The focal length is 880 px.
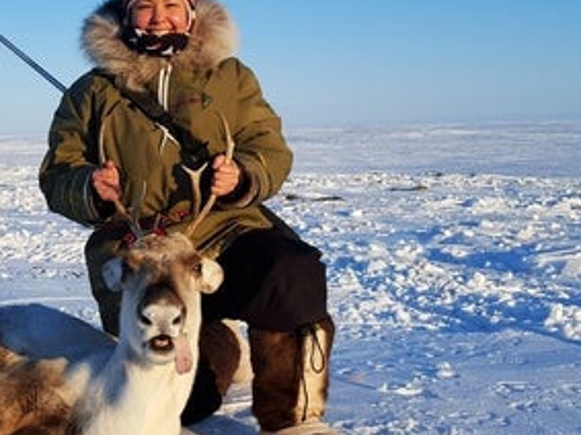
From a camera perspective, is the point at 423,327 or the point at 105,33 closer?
the point at 105,33

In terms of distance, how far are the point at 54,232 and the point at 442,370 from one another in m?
6.63

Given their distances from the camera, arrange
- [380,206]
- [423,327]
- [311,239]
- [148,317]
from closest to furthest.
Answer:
[148,317] → [423,327] → [311,239] → [380,206]

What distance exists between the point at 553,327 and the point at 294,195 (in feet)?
33.1

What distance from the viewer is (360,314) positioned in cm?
691

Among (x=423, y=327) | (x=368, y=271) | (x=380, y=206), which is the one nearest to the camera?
(x=423, y=327)

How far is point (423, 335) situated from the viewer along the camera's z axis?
629cm

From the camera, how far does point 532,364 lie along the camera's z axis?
557 centimetres

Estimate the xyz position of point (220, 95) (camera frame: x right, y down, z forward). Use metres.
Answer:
(-0.36, -0.62, 4.54)

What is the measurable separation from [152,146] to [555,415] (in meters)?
2.37

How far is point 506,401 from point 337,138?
5035 cm

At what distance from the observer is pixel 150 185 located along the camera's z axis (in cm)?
442

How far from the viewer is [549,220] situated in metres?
12.7

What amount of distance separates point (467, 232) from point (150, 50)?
7.49 metres

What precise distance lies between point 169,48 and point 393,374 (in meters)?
2.30

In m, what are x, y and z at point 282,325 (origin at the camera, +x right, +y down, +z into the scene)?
(-0.04, 0.49, 4.06)

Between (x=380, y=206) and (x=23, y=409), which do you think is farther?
(x=380, y=206)

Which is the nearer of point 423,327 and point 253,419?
point 253,419

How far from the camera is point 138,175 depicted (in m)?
4.41

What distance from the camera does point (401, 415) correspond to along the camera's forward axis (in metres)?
4.56

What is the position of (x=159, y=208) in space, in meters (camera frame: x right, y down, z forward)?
(-0.66, -0.05, 4.45)

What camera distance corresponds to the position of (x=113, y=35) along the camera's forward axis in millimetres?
4560

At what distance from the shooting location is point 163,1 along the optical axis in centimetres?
446
